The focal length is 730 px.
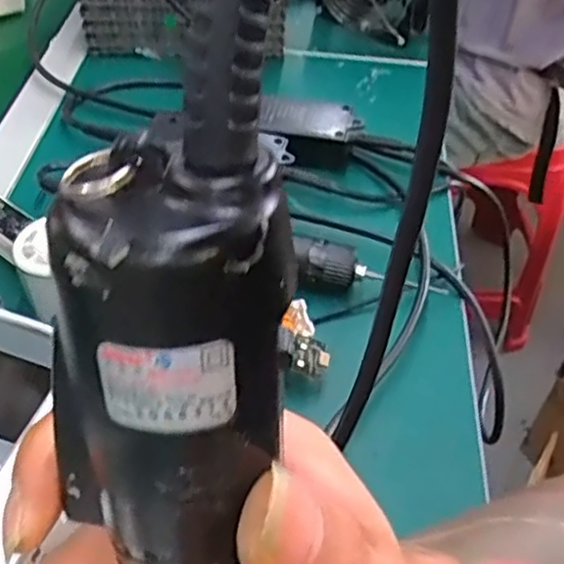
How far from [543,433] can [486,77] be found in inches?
22.98

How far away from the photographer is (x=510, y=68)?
104.2 centimetres

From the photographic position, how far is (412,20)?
78.1 cm

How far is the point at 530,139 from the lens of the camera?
1.107m

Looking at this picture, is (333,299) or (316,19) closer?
(333,299)

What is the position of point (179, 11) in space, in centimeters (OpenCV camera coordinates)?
(-9.8, -25.9, 68.6)

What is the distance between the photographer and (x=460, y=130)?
1094mm

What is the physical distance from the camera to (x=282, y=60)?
0.748m

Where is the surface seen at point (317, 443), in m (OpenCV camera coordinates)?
(0.009, 0.040, 0.183)

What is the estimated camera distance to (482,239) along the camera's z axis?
162.7 cm

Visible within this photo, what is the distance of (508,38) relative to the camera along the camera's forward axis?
1038mm

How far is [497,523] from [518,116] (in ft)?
2.908

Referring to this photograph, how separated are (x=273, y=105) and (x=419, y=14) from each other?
29.1cm

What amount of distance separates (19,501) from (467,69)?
1.053 m

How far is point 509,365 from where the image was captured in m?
1.517

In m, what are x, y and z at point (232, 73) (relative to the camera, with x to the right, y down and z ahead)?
(-0.050, -0.212, 0.733)

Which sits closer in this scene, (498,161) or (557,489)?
(557,489)

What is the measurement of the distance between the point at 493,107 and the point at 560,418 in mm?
515

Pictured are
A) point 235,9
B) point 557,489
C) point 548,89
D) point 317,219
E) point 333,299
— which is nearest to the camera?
point 557,489

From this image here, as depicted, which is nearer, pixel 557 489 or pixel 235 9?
pixel 557 489

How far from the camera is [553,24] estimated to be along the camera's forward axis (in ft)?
3.289

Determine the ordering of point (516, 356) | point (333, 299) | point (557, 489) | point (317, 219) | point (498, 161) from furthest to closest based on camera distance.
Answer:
point (516, 356) > point (498, 161) > point (317, 219) > point (333, 299) > point (557, 489)

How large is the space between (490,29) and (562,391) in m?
0.572
